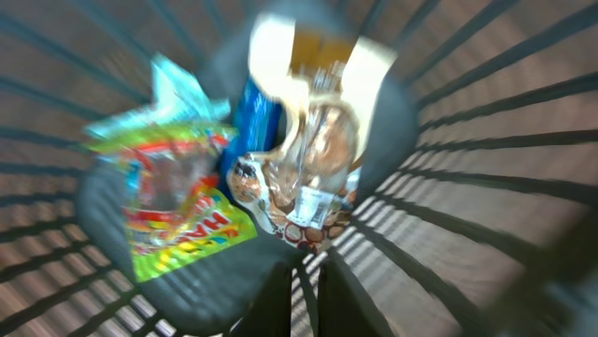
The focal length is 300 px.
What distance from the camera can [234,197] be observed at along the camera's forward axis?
303 millimetres

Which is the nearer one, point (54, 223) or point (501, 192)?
point (54, 223)

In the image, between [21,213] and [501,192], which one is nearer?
[21,213]

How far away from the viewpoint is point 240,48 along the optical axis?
1.096 feet

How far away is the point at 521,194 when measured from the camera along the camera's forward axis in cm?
38.2

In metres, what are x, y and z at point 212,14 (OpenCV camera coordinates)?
(-0.087, -0.152, 0.296)

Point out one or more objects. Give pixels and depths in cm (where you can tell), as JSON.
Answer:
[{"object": "blue packet", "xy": [253, 116], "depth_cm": 30.7}, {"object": "green-and-yellow snack packet", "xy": [178, 215], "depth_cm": 29.2}, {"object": "grey basket", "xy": [486, 104]}, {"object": "brown-and-cream packet", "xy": [313, 159], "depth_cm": 30.1}]

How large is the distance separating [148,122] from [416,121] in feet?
0.973

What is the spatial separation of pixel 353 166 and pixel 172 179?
0.184 meters

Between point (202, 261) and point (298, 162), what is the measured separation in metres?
0.157

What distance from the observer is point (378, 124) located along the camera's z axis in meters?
0.349

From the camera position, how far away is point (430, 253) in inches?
14.83

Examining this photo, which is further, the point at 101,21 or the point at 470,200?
the point at 470,200

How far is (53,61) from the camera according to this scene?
210 mm

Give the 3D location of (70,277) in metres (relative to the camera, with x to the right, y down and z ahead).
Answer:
(-0.205, 0.096, 0.267)

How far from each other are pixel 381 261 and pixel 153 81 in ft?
1.068

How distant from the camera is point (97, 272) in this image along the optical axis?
0.961ft

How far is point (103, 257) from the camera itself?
0.311 metres
